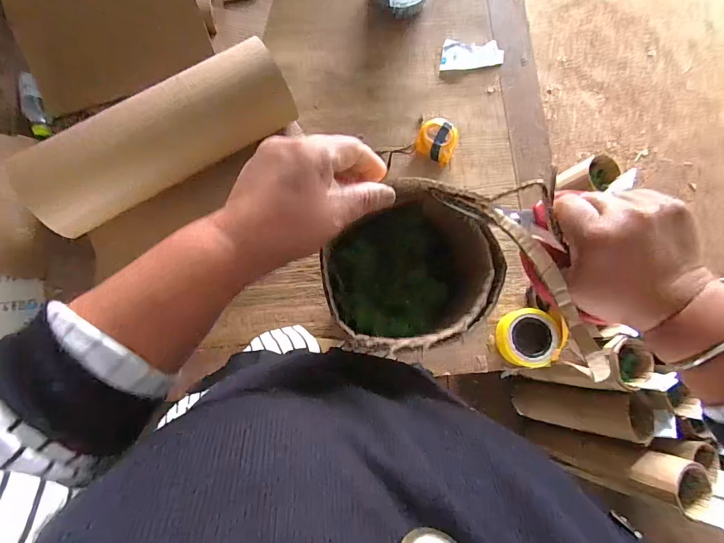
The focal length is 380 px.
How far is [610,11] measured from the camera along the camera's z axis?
59.37 inches

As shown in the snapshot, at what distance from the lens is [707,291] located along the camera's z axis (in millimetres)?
245

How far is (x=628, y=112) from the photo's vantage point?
1518 millimetres

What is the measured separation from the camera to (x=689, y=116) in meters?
1.496

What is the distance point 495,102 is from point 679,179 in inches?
49.48

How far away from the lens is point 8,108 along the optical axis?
72.8 centimetres

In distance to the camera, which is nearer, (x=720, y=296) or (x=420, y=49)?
(x=720, y=296)

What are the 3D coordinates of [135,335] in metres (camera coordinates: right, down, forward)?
(-0.128, 0.036, 0.213)

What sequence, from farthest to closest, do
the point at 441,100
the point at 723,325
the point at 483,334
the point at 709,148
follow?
the point at 709,148
the point at 441,100
the point at 483,334
the point at 723,325

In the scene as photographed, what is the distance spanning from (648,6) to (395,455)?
205.2 cm

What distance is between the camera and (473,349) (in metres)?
0.713

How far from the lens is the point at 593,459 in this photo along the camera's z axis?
106.0cm

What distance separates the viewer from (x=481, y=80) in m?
0.795

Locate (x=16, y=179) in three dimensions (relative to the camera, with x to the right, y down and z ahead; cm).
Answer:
(-51.7, -13.8, 56.5)

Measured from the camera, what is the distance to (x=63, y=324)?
0.686 feet

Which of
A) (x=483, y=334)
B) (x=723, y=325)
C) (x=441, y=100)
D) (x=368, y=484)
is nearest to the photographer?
(x=368, y=484)

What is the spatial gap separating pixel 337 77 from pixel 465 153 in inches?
11.98

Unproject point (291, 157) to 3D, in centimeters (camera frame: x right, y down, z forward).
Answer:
(-4.3, -6.9, 22.9)

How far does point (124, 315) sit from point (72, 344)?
0.028 m

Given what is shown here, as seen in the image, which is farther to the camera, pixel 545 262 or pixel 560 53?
pixel 560 53

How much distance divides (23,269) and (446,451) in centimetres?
87.8

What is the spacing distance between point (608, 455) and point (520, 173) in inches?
31.83

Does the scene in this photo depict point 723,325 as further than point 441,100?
No
